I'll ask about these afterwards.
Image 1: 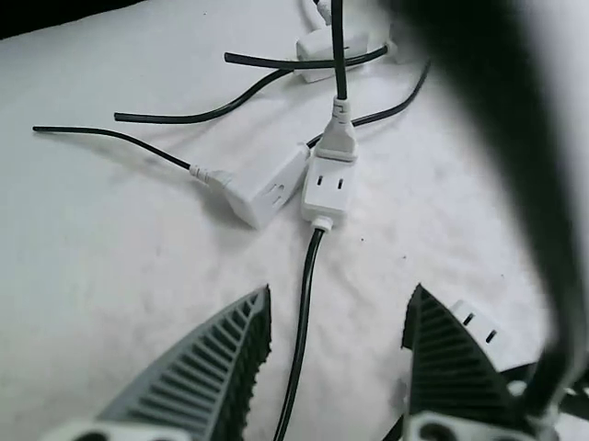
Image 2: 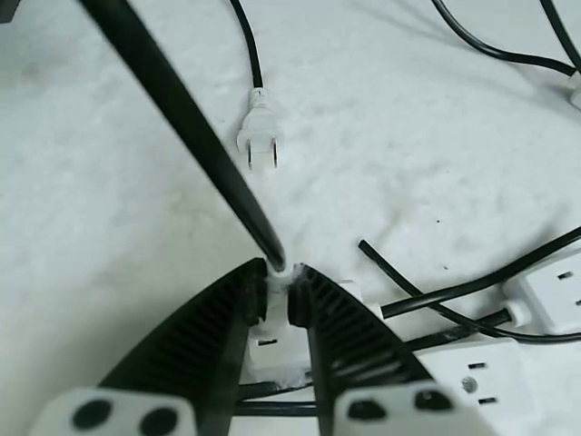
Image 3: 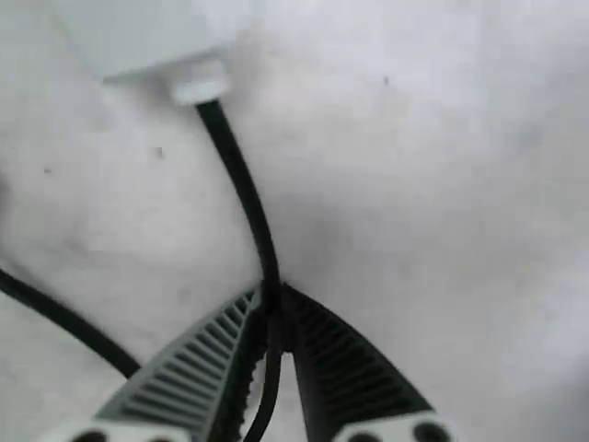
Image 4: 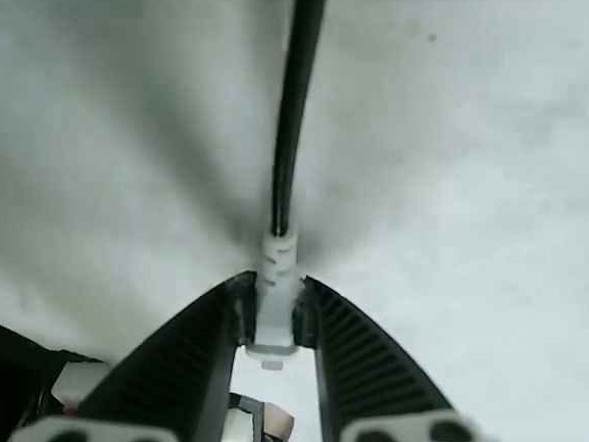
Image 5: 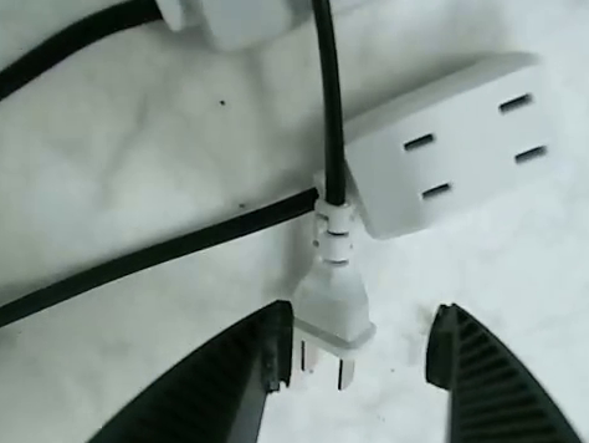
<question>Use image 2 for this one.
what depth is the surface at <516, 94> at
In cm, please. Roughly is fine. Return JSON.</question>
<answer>{"estimate_cm": 24}</answer>
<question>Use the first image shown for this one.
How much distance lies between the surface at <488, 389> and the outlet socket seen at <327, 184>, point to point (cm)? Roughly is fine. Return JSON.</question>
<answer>{"estimate_cm": 16}</answer>
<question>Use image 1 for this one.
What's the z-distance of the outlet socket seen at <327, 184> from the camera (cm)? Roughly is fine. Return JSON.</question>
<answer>{"estimate_cm": 23}</answer>
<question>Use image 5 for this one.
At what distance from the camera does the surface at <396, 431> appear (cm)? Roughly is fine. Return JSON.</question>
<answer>{"estimate_cm": 17}</answer>
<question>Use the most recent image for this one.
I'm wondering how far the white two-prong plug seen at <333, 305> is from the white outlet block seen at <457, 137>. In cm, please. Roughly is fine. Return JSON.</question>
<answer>{"estimate_cm": 5}</answer>
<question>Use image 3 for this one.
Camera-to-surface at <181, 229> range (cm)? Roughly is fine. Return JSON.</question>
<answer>{"estimate_cm": 11}</answer>
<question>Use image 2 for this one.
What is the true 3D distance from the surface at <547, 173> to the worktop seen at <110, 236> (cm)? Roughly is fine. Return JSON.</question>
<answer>{"estimate_cm": 22}</answer>
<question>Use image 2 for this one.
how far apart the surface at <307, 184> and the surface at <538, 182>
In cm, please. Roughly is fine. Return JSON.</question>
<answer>{"estimate_cm": 12}</answer>
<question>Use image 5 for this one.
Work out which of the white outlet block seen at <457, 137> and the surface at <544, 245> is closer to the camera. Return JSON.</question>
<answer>{"estimate": "white outlet block seen at <457, 137>"}</answer>
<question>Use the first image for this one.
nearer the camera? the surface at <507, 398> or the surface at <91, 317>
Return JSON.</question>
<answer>{"estimate": "surface at <507, 398>"}</answer>
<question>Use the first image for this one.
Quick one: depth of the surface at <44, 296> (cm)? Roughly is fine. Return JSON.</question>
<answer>{"estimate_cm": 24}</answer>
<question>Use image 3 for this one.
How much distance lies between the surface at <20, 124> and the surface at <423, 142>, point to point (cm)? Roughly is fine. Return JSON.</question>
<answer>{"estimate_cm": 9}</answer>
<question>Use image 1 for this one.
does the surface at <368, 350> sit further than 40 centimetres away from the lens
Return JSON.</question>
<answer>{"estimate": false}</answer>
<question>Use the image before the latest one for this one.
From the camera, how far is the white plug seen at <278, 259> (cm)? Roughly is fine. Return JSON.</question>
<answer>{"estimate_cm": 11}</answer>
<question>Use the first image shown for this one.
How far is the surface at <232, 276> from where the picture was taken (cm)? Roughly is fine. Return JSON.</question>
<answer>{"estimate_cm": 24}</answer>
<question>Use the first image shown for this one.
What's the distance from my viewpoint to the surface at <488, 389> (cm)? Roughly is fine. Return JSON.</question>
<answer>{"estimate_cm": 8}</answer>
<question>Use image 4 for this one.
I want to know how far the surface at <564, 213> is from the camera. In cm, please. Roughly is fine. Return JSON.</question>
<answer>{"estimate_cm": 9}</answer>
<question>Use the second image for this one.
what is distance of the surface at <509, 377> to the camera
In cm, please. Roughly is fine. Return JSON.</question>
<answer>{"estimate_cm": 15}</answer>
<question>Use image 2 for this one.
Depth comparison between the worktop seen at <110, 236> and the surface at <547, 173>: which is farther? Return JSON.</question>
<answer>{"estimate": "surface at <547, 173>"}</answer>
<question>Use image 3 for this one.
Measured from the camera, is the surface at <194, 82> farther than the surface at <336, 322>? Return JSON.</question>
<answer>{"estimate": false}</answer>
